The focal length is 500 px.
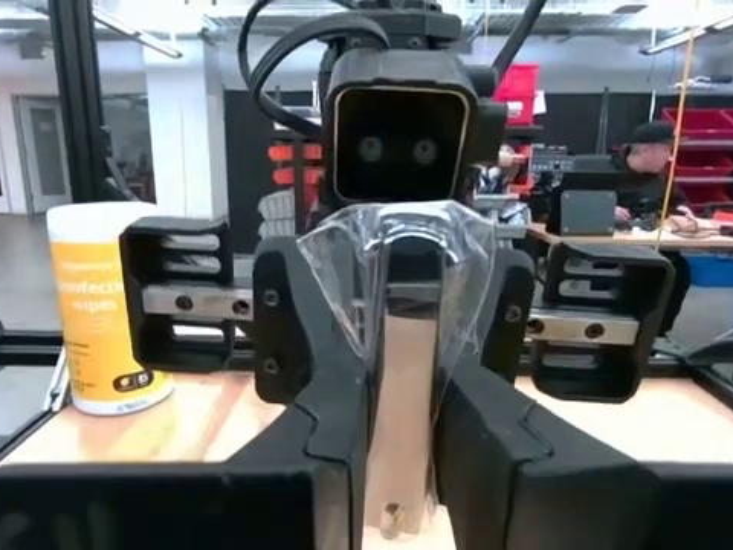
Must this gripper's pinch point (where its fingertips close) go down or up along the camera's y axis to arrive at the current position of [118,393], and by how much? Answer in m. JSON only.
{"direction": "down", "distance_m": 0.103}

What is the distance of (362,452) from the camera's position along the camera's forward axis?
0.242 ft

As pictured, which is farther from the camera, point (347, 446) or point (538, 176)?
point (538, 176)

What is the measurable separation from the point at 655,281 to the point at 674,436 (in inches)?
16.19

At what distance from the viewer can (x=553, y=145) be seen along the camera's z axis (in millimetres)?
4790

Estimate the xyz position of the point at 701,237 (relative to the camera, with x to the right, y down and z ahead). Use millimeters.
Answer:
(1439, -161, 2165)

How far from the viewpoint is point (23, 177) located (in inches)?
192.68

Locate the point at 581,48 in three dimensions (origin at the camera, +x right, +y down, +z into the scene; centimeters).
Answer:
(200.2, -212.1, 467.5)

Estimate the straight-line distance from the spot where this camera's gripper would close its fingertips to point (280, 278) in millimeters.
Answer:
60

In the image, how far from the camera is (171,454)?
0.440 m

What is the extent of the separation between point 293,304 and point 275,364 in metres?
0.026

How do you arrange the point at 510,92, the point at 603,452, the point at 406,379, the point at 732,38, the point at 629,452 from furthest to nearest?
the point at 732,38 > the point at 510,92 > the point at 629,452 > the point at 406,379 > the point at 603,452

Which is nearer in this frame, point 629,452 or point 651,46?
point 629,452

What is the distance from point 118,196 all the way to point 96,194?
2.3cm

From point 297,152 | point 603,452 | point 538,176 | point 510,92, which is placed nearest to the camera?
point 603,452

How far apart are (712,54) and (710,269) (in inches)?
98.34

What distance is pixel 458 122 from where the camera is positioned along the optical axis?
17.0cm

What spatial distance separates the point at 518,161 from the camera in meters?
2.143

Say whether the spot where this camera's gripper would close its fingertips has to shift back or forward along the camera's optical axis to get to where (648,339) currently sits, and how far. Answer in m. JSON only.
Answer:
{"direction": "forward", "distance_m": 0.062}

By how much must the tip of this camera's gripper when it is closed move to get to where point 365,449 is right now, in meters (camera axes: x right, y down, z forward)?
(-0.006, 0.008, -0.032)

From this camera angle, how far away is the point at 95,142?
0.548 m

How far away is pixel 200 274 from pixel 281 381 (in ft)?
0.165

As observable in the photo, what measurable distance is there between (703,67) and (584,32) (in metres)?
1.153

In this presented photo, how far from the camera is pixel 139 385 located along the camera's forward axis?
1.660 ft

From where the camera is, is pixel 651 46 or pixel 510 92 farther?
pixel 651 46

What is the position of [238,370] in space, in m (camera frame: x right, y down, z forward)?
(-0.160, 0.119, 0.611)

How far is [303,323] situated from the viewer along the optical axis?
0.464 ft
